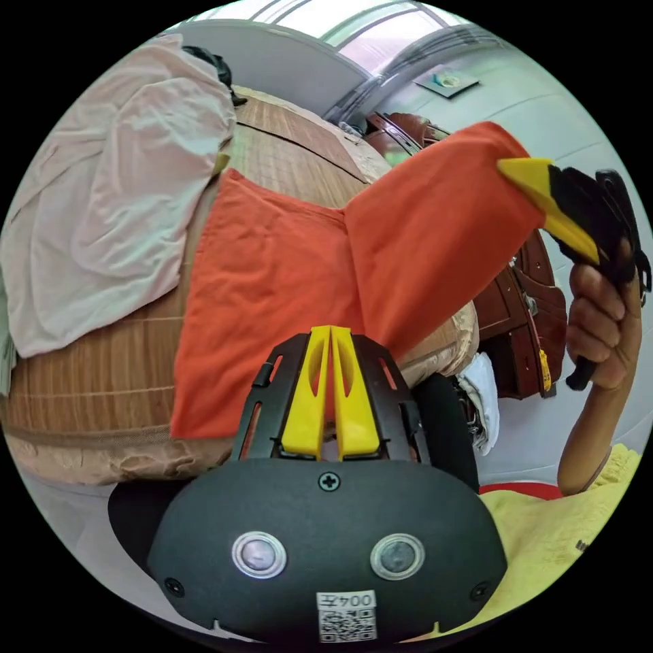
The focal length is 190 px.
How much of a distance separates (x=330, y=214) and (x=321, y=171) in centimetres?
25.4

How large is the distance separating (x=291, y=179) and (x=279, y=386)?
1.560 ft

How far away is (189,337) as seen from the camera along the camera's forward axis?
147mm

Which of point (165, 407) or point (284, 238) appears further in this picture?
point (284, 238)

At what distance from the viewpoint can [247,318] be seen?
19.3 cm

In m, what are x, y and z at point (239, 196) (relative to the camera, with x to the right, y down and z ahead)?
(-0.134, -0.205, 0.228)

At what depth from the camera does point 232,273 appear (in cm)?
19.5

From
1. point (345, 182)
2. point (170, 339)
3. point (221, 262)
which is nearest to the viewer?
point (170, 339)

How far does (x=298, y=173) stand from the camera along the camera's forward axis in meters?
0.39

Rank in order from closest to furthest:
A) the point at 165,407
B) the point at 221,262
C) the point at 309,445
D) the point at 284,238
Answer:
the point at 309,445
the point at 165,407
the point at 221,262
the point at 284,238

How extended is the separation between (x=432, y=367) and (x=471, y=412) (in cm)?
39.5

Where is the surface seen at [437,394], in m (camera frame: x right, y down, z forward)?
(0.278, 0.159, 0.429)

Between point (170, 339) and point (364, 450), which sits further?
point (170, 339)

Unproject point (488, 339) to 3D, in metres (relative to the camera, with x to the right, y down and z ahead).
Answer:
(0.770, 0.032, 0.728)

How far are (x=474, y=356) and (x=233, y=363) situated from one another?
93.0 centimetres

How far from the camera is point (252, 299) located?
20.3 cm

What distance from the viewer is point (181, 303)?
16.5 centimetres

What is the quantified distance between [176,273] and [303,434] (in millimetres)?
203

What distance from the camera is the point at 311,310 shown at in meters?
0.25

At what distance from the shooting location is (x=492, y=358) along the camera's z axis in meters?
0.72

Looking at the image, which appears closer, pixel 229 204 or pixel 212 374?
pixel 212 374

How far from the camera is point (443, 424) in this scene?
0.38 m

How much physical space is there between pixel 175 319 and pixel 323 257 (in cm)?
23.4
